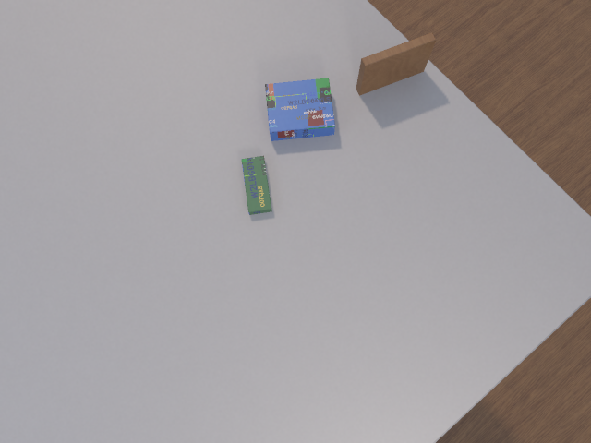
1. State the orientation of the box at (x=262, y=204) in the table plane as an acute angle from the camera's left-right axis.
around 81 deg
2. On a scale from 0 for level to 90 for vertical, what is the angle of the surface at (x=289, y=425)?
around 0 deg
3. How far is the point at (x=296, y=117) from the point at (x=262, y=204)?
around 119 millimetres
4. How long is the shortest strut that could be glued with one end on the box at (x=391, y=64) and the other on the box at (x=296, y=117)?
around 37 millimetres
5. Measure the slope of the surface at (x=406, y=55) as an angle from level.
around 89 deg
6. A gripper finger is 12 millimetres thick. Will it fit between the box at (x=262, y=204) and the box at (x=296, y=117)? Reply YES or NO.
YES
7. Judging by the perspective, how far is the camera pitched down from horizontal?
around 74 deg
